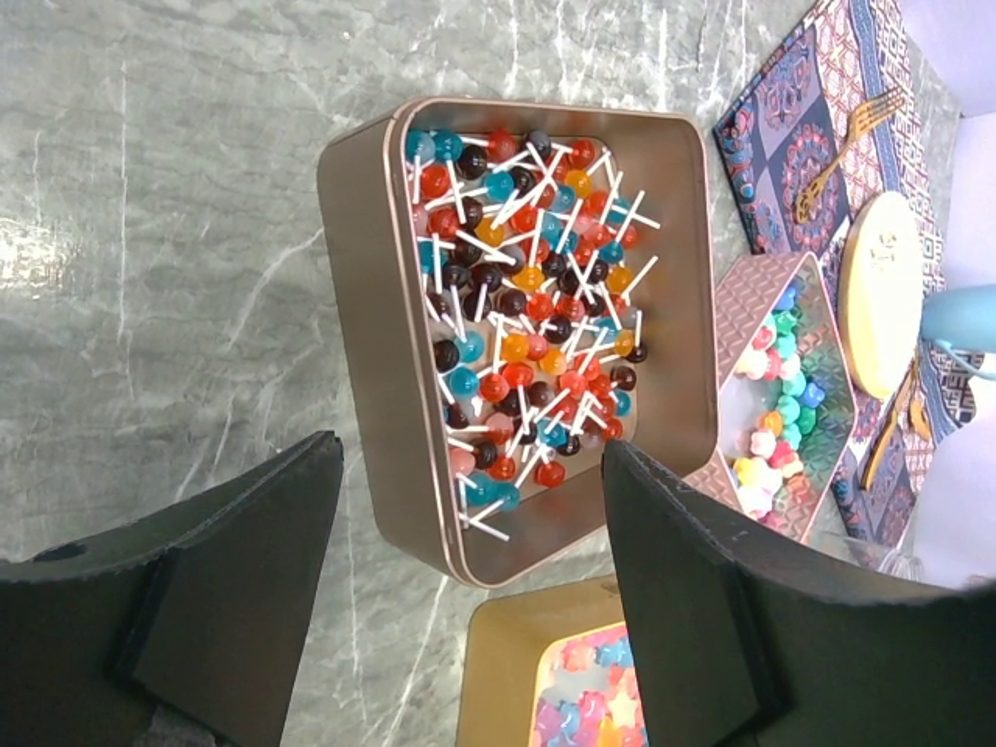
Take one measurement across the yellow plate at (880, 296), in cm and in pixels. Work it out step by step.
Real size ≈ 20.5 cm
Edges: (880, 195), (880, 399)
Apparent size = 399 - 195 = 204 px
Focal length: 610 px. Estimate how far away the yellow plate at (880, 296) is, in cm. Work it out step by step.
Distance from the camera = focal length · real size / apparent size = 610 · 20.5 / 204 = 61.3 cm
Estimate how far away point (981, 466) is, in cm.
78.5
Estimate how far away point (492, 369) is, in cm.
29.2
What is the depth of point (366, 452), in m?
0.258
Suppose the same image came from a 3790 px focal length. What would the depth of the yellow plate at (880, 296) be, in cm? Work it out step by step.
Distance from the camera = focal length · real size / apparent size = 3790 · 20.5 / 204 = 380.9 cm
